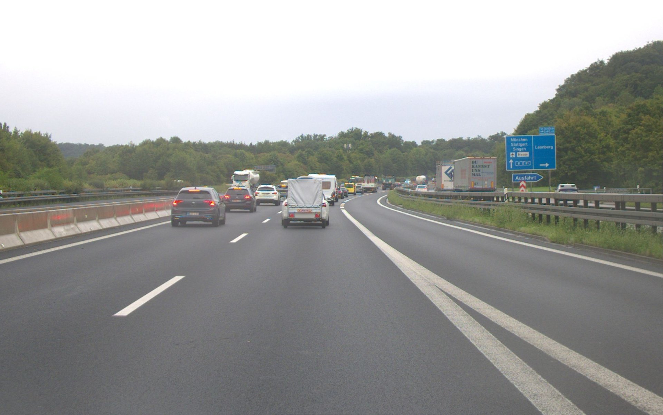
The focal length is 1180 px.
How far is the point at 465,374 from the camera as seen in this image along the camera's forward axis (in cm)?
971

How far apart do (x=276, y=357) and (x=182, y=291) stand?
6568 millimetres

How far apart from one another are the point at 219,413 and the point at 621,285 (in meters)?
12.0

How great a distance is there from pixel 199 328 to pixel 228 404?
4.58 m

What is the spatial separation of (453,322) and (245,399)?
202 inches

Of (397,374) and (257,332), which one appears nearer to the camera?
(397,374)

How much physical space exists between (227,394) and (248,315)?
5025 millimetres

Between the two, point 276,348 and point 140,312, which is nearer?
point 276,348

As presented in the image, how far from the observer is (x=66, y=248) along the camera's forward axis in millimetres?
27697

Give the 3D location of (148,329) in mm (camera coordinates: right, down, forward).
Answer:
(-1917, 1325, 12555)

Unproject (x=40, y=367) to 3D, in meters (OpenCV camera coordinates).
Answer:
(-2.37, 1.34, 9.73)

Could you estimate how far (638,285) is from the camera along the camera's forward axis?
1870cm

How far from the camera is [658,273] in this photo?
21.2m

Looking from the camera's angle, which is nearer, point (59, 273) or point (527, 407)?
point (527, 407)

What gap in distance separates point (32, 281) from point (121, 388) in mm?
9936

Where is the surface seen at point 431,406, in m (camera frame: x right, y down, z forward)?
(0.70, 1.40, 8.18)

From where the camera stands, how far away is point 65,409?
8.08m

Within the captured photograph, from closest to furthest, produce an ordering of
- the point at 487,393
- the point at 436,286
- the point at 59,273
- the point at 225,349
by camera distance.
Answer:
the point at 487,393 < the point at 225,349 < the point at 436,286 < the point at 59,273

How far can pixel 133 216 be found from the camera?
44.0 m

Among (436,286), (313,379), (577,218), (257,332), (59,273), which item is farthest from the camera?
(577,218)

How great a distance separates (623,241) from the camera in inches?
1092

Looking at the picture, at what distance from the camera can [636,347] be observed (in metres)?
11.4

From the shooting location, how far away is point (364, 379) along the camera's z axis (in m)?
9.61
